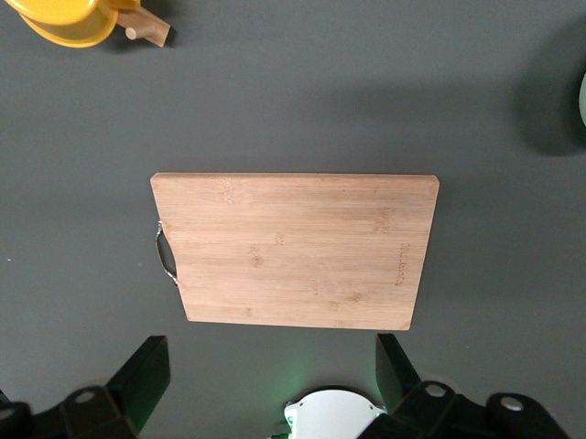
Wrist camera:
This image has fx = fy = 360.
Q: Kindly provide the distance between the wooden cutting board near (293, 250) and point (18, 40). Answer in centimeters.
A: 36.7 cm
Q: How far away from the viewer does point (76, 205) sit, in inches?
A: 18.0 in
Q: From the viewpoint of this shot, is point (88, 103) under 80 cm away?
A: yes
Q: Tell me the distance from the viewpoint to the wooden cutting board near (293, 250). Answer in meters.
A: 0.451 m
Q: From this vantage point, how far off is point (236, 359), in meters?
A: 0.592 m
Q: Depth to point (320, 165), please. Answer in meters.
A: 0.404 m
